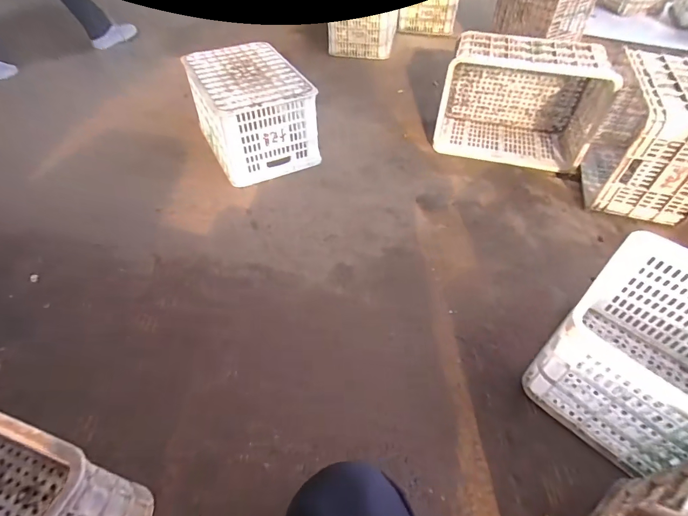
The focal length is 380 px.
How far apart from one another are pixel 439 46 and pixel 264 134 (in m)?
1.33

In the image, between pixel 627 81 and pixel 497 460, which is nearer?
pixel 497 460

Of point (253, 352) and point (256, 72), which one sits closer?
point (253, 352)

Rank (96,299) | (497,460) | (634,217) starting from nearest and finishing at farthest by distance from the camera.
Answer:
(497,460) → (96,299) → (634,217)

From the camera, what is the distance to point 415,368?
858 mm

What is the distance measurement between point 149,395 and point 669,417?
963 millimetres

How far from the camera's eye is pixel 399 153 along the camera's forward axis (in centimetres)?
139.5

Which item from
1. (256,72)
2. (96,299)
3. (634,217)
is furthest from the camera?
(256,72)

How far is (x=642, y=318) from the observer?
34.46 inches

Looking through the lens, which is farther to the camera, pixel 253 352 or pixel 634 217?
pixel 634 217

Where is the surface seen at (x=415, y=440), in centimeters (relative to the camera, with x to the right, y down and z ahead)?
(14.4, 37.0, 76.7)

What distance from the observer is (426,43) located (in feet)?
6.78

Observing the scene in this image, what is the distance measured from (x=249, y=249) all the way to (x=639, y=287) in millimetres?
978

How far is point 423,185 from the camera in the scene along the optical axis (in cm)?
128.5

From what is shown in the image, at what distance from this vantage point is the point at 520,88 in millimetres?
1427

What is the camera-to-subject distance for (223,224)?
1.18 meters

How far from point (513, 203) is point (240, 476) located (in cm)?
108.1

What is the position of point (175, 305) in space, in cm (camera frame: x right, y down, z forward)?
(-43.8, 12.4, 98.3)

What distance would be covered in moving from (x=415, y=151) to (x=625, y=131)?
768mm

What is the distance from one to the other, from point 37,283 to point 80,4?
1.67m

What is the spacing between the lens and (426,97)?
5.917 ft

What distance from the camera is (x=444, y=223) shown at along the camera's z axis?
1167mm

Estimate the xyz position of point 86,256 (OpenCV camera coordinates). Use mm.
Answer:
(-716, -4, 1055)
